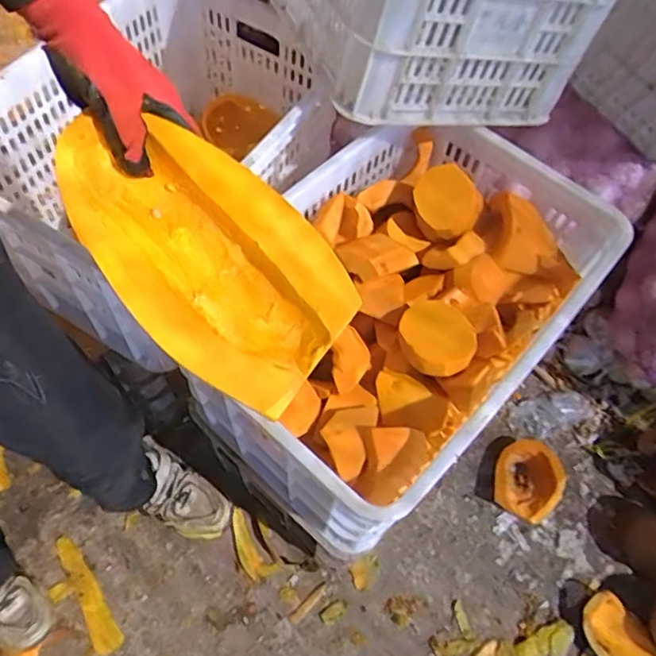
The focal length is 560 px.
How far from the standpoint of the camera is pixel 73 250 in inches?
24.58

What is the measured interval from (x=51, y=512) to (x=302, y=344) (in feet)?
2.605

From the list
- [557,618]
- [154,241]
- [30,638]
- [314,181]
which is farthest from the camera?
[557,618]

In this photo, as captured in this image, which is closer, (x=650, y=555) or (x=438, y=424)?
(x=438, y=424)

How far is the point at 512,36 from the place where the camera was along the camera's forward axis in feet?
2.176

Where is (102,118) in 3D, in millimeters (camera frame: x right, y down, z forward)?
(-162, -150, 405)

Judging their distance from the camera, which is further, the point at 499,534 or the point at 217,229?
the point at 499,534

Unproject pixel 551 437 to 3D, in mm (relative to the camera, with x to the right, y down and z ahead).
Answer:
(434, 214, 1095)

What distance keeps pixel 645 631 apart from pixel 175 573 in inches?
30.71

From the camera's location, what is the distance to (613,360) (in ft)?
3.574

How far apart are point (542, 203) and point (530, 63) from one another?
0.611ft

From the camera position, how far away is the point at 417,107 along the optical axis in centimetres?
70.4

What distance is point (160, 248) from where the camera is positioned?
1.376 ft

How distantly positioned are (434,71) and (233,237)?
383mm

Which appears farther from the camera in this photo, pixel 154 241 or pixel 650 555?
pixel 650 555

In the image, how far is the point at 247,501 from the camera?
980mm

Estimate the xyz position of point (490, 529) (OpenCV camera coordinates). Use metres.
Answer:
(0.294, 0.364, 1.020)

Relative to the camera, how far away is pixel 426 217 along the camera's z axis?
74.1 cm

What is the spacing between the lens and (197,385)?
68.7 centimetres

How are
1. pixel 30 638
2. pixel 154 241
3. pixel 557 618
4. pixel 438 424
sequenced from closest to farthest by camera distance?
pixel 154 241, pixel 438 424, pixel 30 638, pixel 557 618

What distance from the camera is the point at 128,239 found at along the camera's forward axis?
0.404 m

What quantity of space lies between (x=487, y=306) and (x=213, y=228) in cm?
37.6

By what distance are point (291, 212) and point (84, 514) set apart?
2.628ft
